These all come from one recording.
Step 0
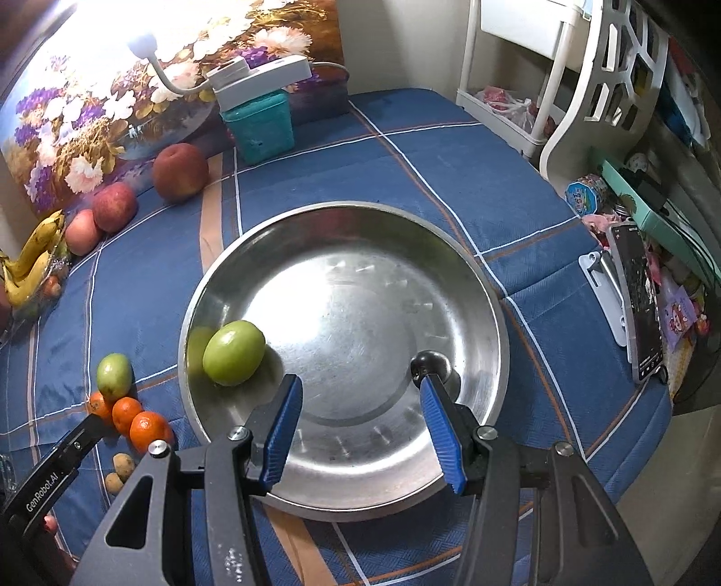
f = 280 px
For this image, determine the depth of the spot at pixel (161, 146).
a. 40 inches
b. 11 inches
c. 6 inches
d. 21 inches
b
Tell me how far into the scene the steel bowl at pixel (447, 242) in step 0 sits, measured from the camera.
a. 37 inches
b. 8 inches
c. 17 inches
b
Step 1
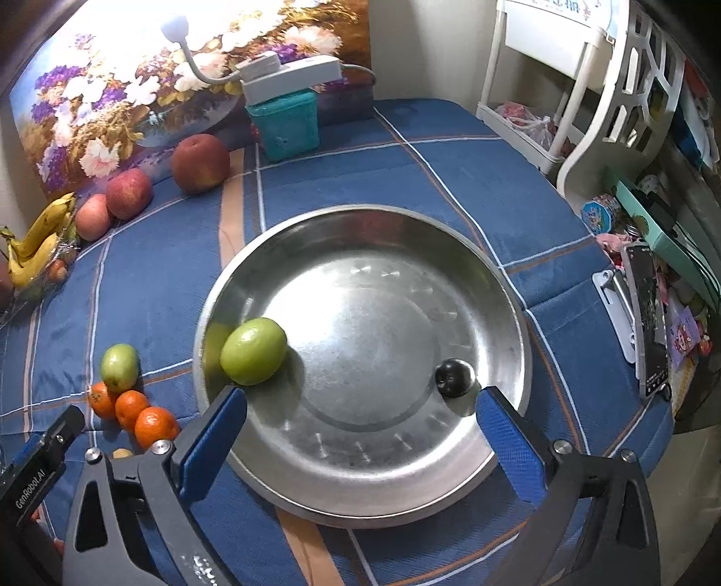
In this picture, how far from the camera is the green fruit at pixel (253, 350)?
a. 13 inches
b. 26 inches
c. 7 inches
c
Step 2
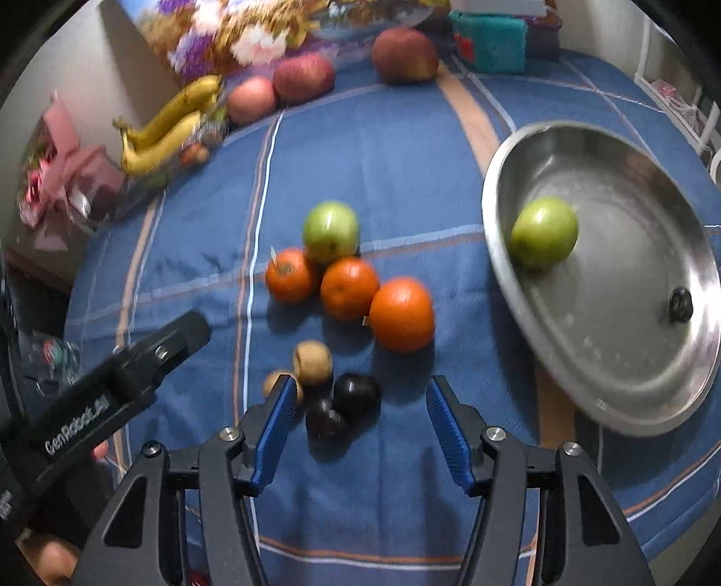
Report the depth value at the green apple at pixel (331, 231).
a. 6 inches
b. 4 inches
a
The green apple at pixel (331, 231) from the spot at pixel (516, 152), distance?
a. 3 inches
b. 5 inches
b
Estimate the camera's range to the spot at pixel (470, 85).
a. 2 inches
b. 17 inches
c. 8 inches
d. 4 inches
c
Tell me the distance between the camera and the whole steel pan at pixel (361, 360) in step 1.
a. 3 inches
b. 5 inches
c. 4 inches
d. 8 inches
d
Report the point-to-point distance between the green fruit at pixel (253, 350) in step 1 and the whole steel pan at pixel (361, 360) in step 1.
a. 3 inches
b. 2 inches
a
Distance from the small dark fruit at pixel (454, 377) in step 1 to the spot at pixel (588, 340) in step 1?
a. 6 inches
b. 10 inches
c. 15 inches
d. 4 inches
a
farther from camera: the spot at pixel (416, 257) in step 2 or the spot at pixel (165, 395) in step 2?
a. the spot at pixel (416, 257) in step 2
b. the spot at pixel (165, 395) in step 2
b
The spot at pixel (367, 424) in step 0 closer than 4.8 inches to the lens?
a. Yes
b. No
b
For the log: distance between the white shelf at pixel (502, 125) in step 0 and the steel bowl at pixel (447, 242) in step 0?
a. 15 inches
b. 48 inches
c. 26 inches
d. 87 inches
a
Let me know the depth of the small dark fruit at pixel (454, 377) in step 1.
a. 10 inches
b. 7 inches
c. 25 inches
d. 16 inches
b
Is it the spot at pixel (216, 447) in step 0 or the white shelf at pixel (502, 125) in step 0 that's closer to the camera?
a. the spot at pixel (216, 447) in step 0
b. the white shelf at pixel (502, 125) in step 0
a
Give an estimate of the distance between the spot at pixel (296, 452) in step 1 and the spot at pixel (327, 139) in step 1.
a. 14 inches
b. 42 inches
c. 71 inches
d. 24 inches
a
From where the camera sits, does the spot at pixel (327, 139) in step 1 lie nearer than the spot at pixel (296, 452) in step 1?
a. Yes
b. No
b
